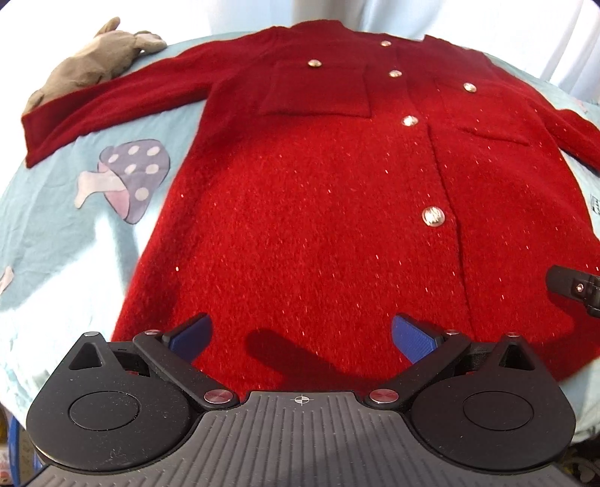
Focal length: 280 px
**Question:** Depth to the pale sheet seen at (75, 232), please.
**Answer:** About 22.0 centimetres

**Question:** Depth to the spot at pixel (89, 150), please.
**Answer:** About 28.1 centimetres

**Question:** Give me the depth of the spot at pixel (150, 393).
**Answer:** About 5.6 centimetres

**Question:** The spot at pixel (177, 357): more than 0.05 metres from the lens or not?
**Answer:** Yes

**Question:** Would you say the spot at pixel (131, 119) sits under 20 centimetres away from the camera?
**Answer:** No

